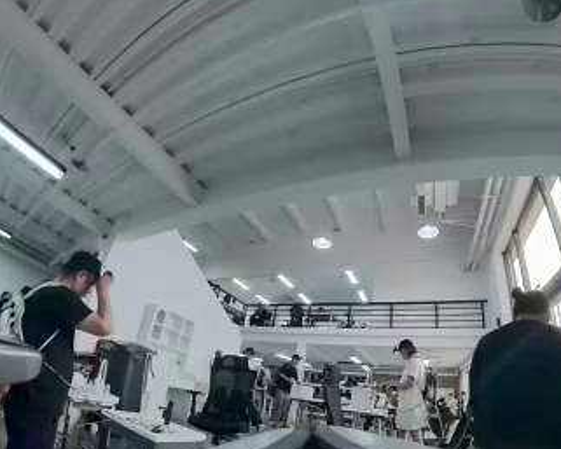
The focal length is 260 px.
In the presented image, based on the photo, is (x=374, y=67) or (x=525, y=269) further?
(x=525, y=269)

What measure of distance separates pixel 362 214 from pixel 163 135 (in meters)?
6.335

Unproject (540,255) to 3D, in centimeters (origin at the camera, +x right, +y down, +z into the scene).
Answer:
(468.4, 27.0, 348.4)

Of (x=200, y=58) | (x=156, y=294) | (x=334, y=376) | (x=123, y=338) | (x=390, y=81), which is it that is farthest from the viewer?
(x=156, y=294)

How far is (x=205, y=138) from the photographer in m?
2.299

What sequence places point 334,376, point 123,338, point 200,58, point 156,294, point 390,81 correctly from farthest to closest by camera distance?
point 156,294
point 123,338
point 334,376
point 200,58
point 390,81

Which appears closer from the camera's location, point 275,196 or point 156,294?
point 275,196

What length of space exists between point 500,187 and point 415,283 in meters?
3.627

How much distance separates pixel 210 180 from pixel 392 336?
609.8cm

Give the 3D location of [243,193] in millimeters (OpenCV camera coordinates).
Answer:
(-329, -286, 2428)

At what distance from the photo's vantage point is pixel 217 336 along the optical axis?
570.9 cm

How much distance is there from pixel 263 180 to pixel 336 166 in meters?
0.665

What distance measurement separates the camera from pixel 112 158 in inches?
102.58

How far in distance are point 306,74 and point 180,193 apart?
159.5 cm

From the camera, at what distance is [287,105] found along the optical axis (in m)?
1.920

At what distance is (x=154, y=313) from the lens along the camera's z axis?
4291mm

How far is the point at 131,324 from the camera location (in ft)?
12.909

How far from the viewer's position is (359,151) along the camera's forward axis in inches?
79.78

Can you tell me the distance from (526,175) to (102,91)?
10.652ft

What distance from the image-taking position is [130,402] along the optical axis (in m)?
2.456

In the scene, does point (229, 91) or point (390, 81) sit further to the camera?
point (229, 91)

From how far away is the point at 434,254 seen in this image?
6.849 metres

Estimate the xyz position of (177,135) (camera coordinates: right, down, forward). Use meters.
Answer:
(-0.876, -0.782, 2.261)
